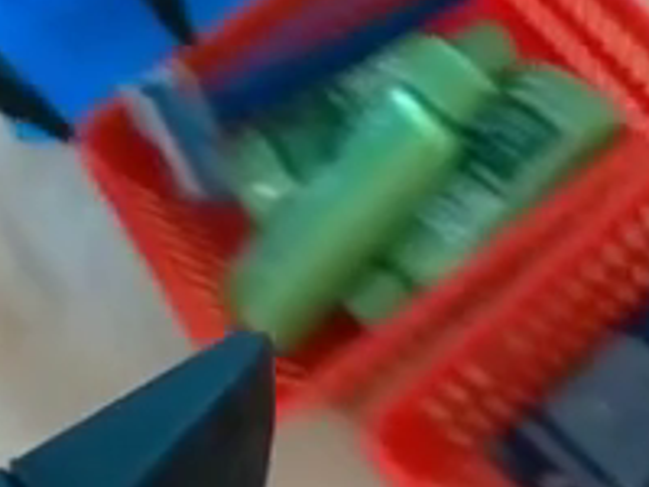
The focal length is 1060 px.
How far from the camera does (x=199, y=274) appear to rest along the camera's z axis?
1.026ft

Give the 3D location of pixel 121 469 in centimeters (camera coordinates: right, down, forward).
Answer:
(-1.4, 1.6, 7.9)

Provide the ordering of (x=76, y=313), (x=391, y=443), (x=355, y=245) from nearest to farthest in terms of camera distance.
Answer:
(x=391, y=443) → (x=355, y=245) → (x=76, y=313)

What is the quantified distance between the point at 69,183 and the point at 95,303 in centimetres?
4.8

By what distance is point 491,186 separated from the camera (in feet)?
0.992

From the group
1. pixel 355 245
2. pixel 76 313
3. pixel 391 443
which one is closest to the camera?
pixel 391 443

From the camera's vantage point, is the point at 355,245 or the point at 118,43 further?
the point at 118,43

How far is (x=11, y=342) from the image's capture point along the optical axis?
14.62 inches

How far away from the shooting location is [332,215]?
0.975 feet

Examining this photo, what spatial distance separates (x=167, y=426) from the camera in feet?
0.282

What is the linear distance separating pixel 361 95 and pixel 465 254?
64mm

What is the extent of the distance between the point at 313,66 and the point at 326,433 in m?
0.113

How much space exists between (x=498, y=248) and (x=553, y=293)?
0.020 m

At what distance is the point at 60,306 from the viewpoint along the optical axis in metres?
0.371

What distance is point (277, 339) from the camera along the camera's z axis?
30.5cm

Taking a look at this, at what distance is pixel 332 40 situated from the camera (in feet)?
1.108

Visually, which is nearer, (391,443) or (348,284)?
(391,443)

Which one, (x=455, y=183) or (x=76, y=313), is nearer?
(x=455, y=183)

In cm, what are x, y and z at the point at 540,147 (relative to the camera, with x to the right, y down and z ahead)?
(6.4, -2.8, 30.6)

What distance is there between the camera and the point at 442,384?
0.270 metres

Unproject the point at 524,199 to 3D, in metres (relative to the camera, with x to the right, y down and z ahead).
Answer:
(0.058, -0.013, 0.303)

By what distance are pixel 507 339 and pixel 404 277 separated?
42mm

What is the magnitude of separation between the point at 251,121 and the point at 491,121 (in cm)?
7.8
